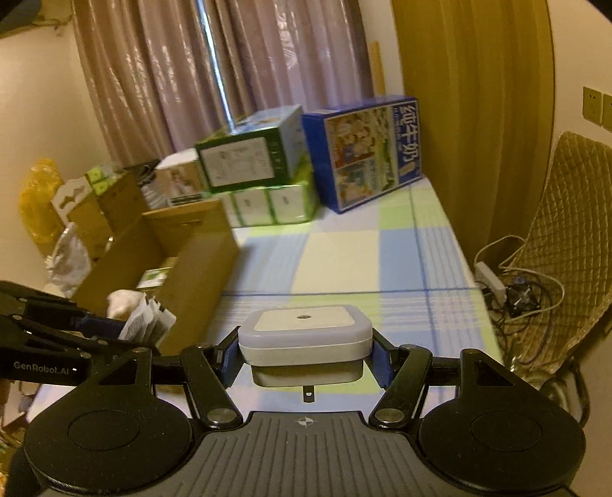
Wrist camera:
Tell me how far into the scene pixel <505, 189> sits, measured from the camera. Answer in mm. Tell me briefly. Answer: The distance from the camera to pixel <505, 189> is 731 mm.
Tell me how far into the scene pixel <130, 56> sits, measured from the camera. Answer in mm. Tell me briefly. Answer: The distance from the camera to pixel <130, 56> is 1178 mm.
Tell me how far into the scene pixel <163, 155> sits, measured from the camera. Answer in mm. Tell me briefly. Answer: The distance from the camera to pixel <163, 155> is 1588 mm.
Tell me how far into the scene pixel <74, 167> sits, measured from the camera. Answer in mm. Tell me briefly. Answer: The distance from the camera to pixel <74, 167> is 1449 mm.
